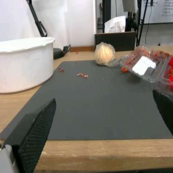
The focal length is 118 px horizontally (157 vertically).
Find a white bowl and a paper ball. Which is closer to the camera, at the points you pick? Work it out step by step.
White bowl: at (14, 63), depth ≈ 29.0 cm
Paper ball: at (104, 53), depth ≈ 44.6 cm
Compare the depths: 29.0 < 44.6
Closer to the camera: white bowl
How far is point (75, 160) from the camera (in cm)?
16.2
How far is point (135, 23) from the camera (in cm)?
192.9
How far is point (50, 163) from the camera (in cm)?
16.6
